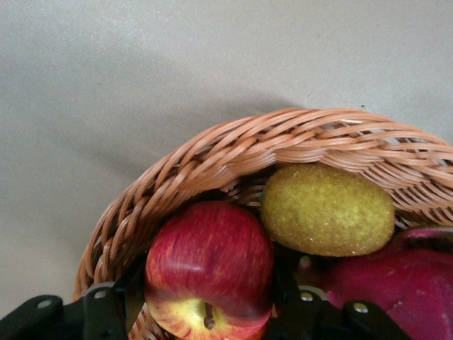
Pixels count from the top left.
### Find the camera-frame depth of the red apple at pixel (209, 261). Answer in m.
0.118 m

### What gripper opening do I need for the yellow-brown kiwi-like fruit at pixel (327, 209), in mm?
45 mm

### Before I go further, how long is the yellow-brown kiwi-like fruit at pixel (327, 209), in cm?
6.7 cm

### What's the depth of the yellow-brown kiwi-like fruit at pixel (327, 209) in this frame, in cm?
12.7 cm

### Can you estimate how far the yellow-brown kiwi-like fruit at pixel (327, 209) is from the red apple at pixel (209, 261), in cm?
5.9 cm

